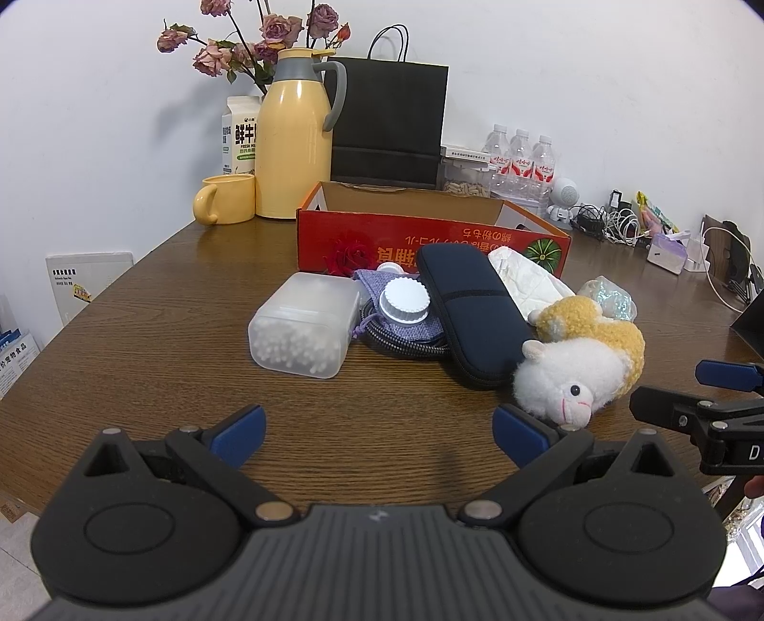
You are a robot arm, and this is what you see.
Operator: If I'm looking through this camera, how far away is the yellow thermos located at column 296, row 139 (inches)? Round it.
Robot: about 21 in
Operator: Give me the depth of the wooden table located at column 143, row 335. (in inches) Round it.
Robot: about 10 in
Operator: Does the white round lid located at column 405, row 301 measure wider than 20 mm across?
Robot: yes
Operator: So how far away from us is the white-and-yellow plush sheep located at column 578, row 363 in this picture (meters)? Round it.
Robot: about 0.20 m
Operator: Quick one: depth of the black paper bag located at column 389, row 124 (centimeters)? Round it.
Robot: about 66 cm
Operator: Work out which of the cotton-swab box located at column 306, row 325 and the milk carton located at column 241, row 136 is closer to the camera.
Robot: the cotton-swab box
